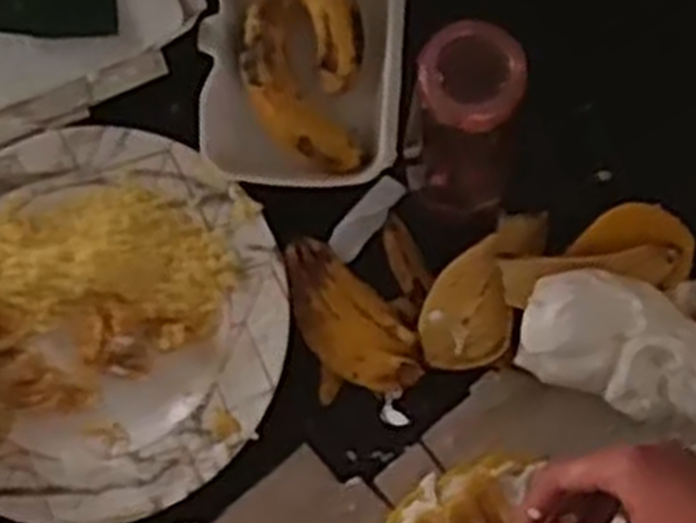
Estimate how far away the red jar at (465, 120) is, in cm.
59.6
